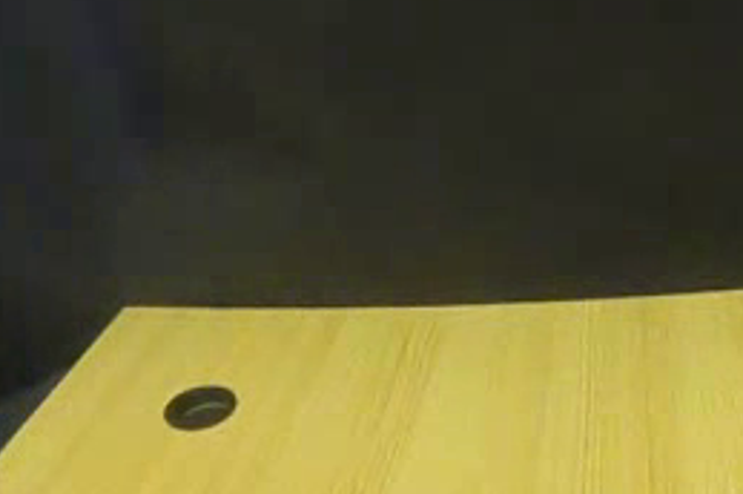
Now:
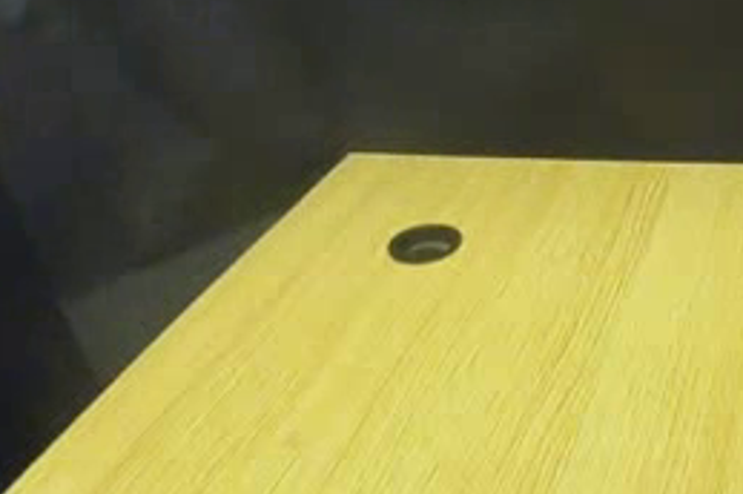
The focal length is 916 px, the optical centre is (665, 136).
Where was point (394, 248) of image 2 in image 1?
[171, 412]
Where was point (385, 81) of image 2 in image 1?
[139, 246]
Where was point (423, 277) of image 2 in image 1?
[203, 438]
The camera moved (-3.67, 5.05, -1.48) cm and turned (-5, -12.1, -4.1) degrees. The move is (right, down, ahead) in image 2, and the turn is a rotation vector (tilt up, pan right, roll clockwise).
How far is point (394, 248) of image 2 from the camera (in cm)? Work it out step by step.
Same point in image 1: (171, 412)
Lens distortion: too large to triangulate
Depth: about 60.2 cm
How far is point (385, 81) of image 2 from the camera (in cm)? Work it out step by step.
Same point in image 1: (139, 246)
Lens distortion: too large to triangulate
Depth: about 62.9 cm
